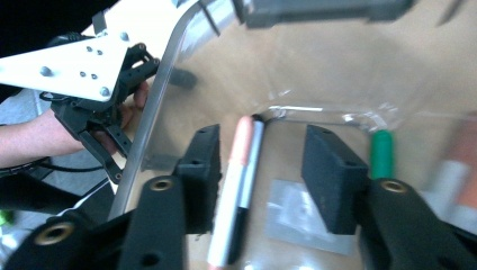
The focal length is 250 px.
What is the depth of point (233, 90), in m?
0.279
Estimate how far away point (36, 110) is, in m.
1.312
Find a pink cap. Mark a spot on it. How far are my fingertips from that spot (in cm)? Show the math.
Where the fingertips would meet: pixel (257, 149), depth ≈ 11.2 cm
Pink cap: pixel (244, 132), depth ≈ 22.1 cm
Forward = object depth - fingertip depth = 22.1 - 11.2 = 10.9 cm
Right of the fingertips ≈ -0.3 cm
Down from the fingertips ≈ -0.9 cm
Total distance = √(forward² + right² + down²) = √(10.9² + (-0.3)² + (-0.9)²) = 10.9 cm
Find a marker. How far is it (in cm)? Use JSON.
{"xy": [225, 216], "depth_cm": 20.3}
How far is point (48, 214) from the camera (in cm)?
49.8
